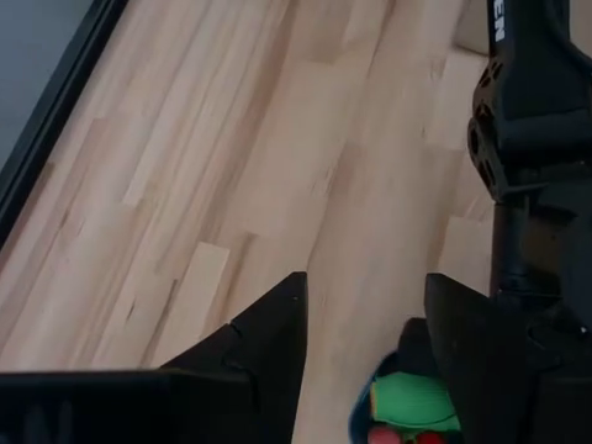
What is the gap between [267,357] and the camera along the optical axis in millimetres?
64

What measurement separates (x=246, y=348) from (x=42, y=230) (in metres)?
0.562

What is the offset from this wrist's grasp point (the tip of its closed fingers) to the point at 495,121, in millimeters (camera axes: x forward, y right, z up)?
(138, 108, 85)

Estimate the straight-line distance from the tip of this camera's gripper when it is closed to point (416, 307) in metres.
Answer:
0.333

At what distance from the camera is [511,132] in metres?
0.241

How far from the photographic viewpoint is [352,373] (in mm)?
410

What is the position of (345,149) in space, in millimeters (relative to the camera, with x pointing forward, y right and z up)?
(483, 61, 87)

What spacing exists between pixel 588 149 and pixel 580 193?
0.243 ft

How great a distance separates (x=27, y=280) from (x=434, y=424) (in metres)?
0.495

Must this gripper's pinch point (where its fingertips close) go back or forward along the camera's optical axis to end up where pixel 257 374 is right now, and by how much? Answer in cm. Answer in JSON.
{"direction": "back", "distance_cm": 4.9}

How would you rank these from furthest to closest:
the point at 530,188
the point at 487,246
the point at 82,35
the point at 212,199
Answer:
the point at 82,35 > the point at 212,199 > the point at 487,246 > the point at 530,188

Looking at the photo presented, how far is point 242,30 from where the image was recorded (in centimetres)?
56.8

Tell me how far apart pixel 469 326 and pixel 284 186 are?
41.6 cm

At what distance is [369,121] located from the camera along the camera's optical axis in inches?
19.23

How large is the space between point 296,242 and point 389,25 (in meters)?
0.318

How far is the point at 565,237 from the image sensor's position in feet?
0.601

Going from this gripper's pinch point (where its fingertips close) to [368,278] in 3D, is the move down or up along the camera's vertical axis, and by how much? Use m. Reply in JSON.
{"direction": "down", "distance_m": 0.042}

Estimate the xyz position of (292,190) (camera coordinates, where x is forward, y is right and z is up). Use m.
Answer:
(0.481, -0.003, 0.037)

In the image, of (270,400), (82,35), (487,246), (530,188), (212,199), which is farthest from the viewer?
(82,35)

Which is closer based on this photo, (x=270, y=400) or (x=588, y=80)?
(x=270, y=400)

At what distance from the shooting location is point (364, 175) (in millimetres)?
469

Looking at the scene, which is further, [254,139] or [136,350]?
[254,139]

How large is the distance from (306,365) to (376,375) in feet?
0.300

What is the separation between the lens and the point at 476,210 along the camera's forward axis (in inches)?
16.99

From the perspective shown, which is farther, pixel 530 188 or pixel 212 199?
pixel 212 199

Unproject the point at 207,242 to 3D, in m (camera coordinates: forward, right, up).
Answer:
(0.483, -0.103, -0.024)

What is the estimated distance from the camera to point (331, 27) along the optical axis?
54.1 cm
